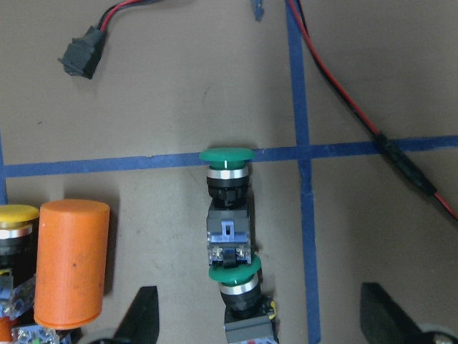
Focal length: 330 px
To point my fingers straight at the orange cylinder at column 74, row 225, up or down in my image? Up.
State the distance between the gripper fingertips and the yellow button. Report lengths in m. 0.192 m.
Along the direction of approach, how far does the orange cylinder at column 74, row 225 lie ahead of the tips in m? 0.061 m.
